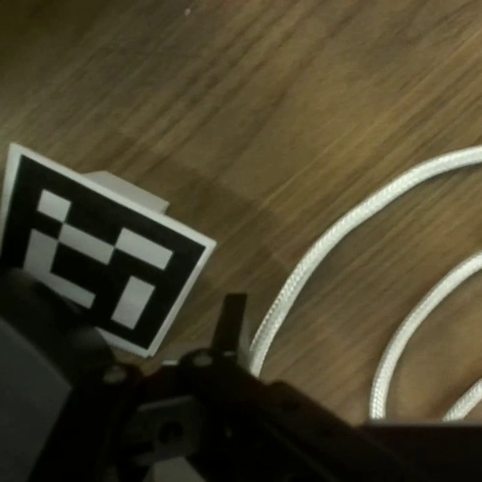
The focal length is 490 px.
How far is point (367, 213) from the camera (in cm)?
18.6
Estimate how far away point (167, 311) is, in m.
0.177
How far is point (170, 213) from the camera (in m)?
0.184
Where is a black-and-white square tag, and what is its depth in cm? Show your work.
Position in the image: (86, 233)
Edge pixels: (3, 197), (184, 298)
Size in the image = sqrt((184 - 3)**2 + (298 - 197)**2) = 207 px
True size ~ 6.6 cm
Depth = focal length * true size / size in the image = 490 * 6.6 / 207 = 15.6 cm
